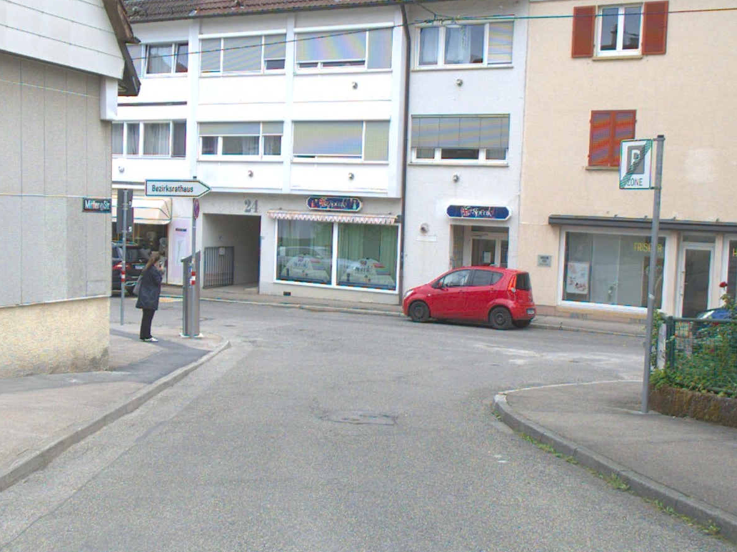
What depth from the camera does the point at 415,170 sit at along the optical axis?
31.8 metres

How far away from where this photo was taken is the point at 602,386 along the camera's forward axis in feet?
55.2

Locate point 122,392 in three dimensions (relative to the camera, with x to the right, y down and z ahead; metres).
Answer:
(-2.89, 1.31, 11.74)

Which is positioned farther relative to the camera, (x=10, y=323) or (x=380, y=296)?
(x=380, y=296)

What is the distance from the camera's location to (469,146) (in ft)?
102

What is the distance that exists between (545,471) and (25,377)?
259 inches

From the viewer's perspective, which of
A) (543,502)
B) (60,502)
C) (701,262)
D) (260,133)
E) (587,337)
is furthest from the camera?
(260,133)

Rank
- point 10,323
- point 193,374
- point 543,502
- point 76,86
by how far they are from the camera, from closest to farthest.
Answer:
point 543,502, point 10,323, point 76,86, point 193,374

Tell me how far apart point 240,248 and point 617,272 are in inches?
581

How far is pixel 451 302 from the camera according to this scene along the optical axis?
27452 millimetres

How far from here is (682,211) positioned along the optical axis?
28.1 metres

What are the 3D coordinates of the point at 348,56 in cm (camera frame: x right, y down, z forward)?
(-65, -671, 3237)

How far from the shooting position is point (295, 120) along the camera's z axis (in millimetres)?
33293

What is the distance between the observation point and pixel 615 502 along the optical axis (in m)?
7.49

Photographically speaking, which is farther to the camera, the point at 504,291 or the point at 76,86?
the point at 504,291

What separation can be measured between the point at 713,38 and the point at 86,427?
75.9 ft

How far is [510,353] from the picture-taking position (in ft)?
70.9

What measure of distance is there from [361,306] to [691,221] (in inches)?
401

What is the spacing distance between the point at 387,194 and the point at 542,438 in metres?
21.9

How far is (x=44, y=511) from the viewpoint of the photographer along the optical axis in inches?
255

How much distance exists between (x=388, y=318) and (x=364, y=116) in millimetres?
6592

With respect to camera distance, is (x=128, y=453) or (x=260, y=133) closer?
(x=128, y=453)

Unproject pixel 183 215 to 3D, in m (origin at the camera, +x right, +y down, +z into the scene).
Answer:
(-6.71, -2.09, 36.24)
